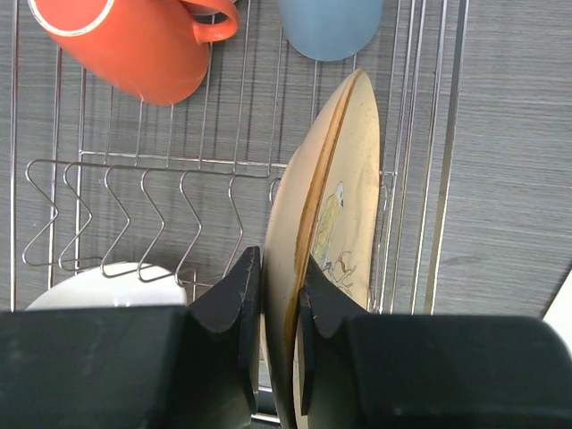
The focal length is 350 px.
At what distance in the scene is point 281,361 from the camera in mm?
103

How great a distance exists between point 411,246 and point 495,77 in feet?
0.50

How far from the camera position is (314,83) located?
11.87 inches

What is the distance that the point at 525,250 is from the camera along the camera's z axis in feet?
0.94

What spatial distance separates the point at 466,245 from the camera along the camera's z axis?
0.29 meters

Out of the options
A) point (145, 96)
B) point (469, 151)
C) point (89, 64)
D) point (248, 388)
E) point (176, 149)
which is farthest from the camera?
point (176, 149)

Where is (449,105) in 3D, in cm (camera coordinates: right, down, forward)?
(13.4, -9.0, 28.7)

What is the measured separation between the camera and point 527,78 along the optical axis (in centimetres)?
27.7

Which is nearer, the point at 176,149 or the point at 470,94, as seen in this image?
the point at 470,94

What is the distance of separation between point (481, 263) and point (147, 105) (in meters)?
0.33

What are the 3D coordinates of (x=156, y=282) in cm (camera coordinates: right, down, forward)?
(-11.2, 5.9, 29.9)

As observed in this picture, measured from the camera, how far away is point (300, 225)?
11.1 cm

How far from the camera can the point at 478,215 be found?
0.949ft

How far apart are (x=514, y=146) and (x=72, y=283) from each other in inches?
15.17

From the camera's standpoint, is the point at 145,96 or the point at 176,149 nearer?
the point at 145,96

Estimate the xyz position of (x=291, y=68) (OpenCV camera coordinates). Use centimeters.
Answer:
(0.4, -12.7, 30.5)

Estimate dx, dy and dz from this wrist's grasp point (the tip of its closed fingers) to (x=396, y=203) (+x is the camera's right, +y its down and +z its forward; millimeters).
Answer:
(96, -27, 150)

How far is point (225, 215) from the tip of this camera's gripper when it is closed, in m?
0.18

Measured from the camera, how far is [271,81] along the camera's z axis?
308mm

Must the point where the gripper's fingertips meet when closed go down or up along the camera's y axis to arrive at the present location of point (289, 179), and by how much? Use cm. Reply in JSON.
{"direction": "up", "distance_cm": 3.1}

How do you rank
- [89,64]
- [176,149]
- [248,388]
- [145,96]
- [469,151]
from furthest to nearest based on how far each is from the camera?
[176,149], [469,151], [145,96], [89,64], [248,388]

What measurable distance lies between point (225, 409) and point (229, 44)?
314 millimetres

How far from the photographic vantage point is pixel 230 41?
0.31 metres

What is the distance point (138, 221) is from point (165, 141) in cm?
8.1

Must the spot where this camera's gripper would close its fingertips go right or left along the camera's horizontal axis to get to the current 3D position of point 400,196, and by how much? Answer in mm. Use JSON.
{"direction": "right", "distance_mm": 100}

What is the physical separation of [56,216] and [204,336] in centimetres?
37.8

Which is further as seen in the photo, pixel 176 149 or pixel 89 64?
pixel 176 149
